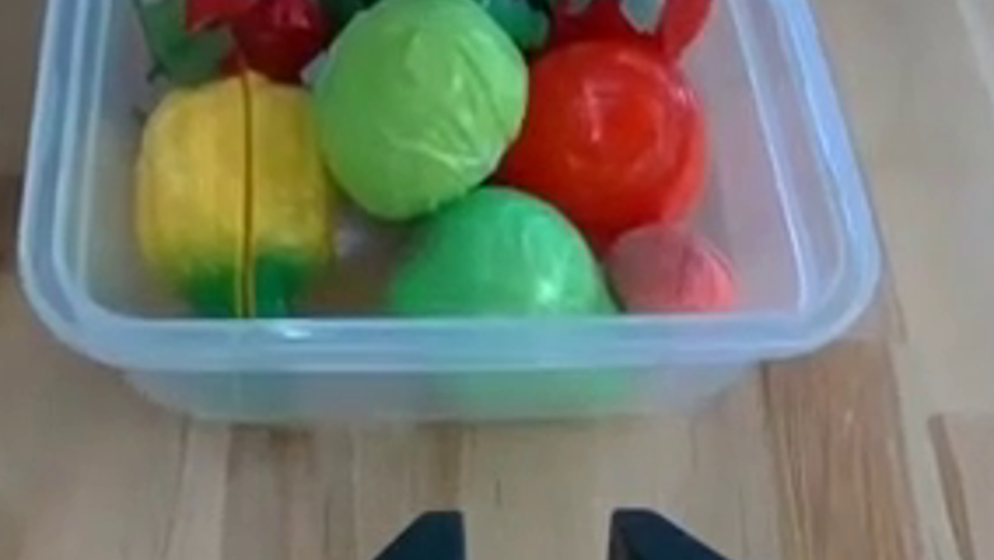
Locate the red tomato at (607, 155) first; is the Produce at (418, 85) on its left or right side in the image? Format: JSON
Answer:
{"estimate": "left"}
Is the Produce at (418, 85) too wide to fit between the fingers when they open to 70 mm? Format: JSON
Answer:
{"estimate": false}
